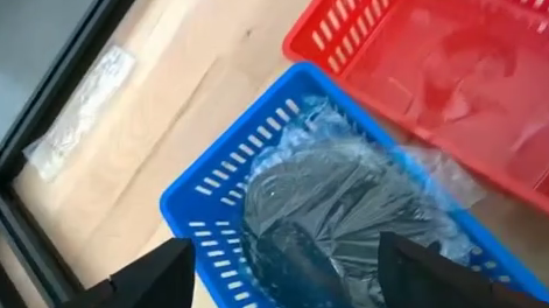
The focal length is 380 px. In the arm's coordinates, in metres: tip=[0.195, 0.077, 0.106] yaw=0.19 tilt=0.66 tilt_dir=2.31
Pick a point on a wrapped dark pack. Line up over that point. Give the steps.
Wrapped dark pack: pixel (323, 228)
Where the gripper would land: (326, 248)
Error right in the picture ≈ -0.001 m
Error up in the picture ≈ 0.009 m
Picture right, in the arm's axes = (cos(yaw), sin(yaw)) = (cos(0.19), sin(0.19)) = (0.982, 0.189)
Picture up, in the arm's axes = (-sin(yaw), cos(yaw)) = (-0.189, 0.982)
Move = error right × picture right + error up × picture up = -0.001 × (0.982, 0.189) + 0.009 × (-0.189, 0.982) = (-0.003, 0.009) m
Goal = tip + move = (0.195, 0.077) + (-0.003, 0.009) = (0.192, 0.086) m
Length of the move = √((-0.003)² + 0.009²) = 0.009 m
Lined up before the move (within 0.02 m)? 0.009 < 0.02, so yes
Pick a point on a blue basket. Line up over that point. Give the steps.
Blue basket: pixel (212, 200)
Where the gripper would land: (326, 248)
Error right in the picture ≈ -0.064 m
Error up in the picture ≈ 0.028 m
Picture right, in the arm's axes = (cos(yaw), sin(yaw)) = (cos(0.19), sin(0.19)) = (0.982, 0.189)
Picture up, in the arm's axes = (-sin(yaw), cos(yaw)) = (-0.189, 0.982)
Move = error right × picture right + error up × picture up = -0.064 × (0.982, 0.189) + 0.028 × (-0.189, 0.982) = (-0.068, 0.015) m
Goal = tip + move = (0.195, 0.077) + (-0.068, 0.015) = (0.127, 0.092) m
Length of the move = √((-0.068)² + 0.015²) = 0.070 m
Lined up before the move (within 0.02 m)? 0.070 ≥ 0.02, so no
